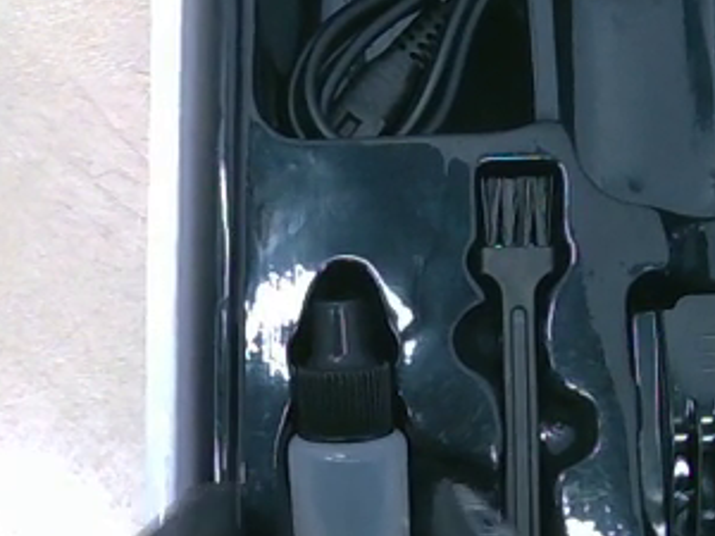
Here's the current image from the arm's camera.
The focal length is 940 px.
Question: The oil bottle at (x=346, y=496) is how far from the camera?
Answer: approximately 6.1 inches

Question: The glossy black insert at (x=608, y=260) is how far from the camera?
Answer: approximately 6.4 inches

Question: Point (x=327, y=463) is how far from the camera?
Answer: approximately 6.1 inches

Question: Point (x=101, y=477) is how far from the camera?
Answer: approximately 8.5 inches

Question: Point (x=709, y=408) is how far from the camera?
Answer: approximately 6.2 inches

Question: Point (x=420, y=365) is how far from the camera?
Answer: approximately 6.3 inches

